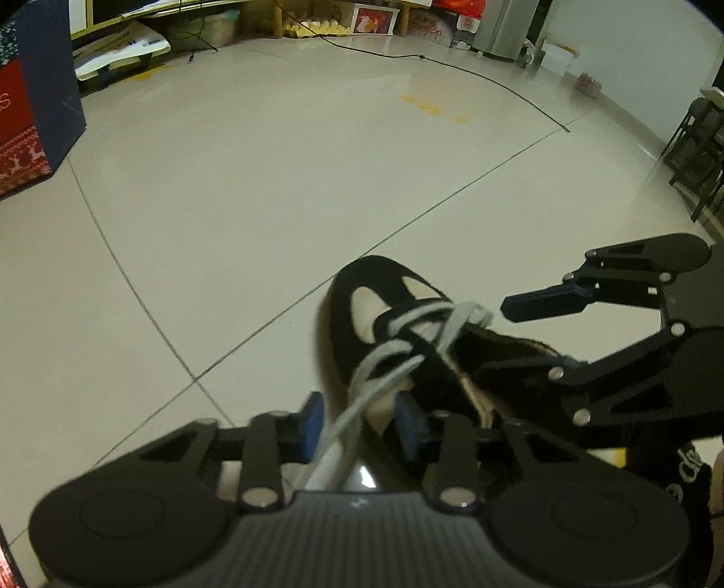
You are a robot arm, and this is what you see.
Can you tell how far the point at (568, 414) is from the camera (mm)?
112 mm
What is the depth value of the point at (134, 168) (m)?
0.344 m
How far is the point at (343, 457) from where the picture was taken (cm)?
20.5 cm
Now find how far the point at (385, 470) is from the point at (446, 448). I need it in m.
0.142 m
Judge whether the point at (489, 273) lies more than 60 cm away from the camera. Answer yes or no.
no
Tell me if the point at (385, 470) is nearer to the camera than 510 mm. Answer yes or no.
yes
